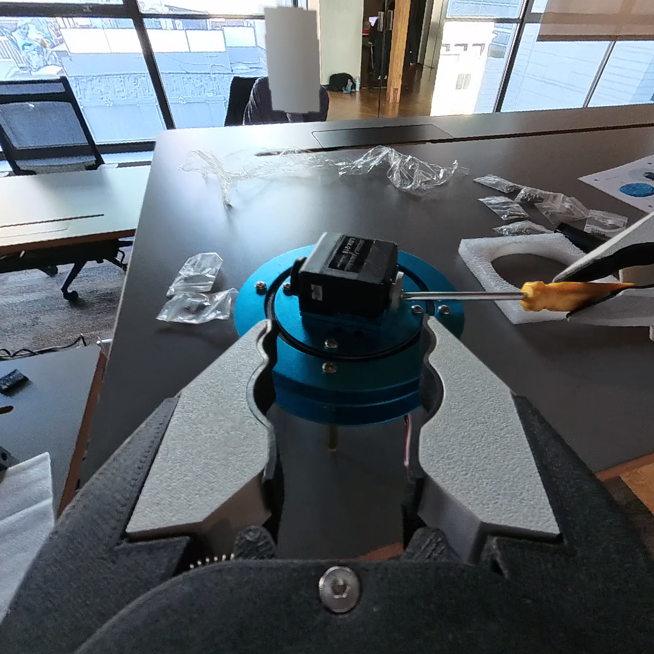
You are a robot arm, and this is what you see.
- What's farther from the viewpoint: pixel (149, 403) or pixel (554, 247)? Answer in a sentence.
- It's pixel (554, 247).
- Which is nearer to the camera, would you say: pixel (401, 64) or pixel (301, 238)? Answer in a sentence.
- It looks like pixel (301, 238) is nearer.
- Estimate the camera's range to pixel (248, 54). Tell me briefly.
- Depth: 307.6 centimeters.
